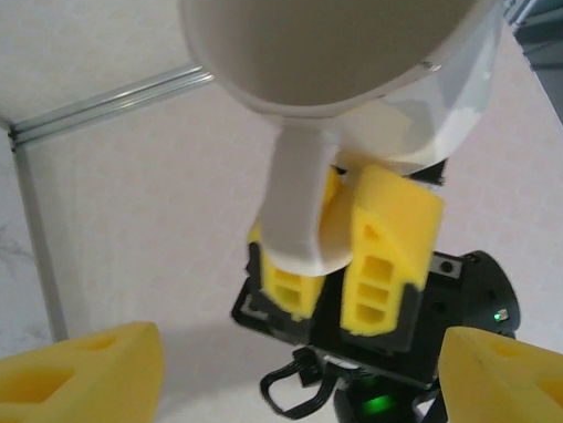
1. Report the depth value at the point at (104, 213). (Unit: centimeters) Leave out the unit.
79.0
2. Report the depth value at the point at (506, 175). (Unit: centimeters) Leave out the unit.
75.6
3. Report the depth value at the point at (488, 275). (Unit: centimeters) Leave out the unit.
24.9
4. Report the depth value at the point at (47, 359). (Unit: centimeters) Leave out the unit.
7.4
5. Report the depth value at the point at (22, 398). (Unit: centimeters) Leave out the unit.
7.3
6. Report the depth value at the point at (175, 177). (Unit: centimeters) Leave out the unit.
79.7
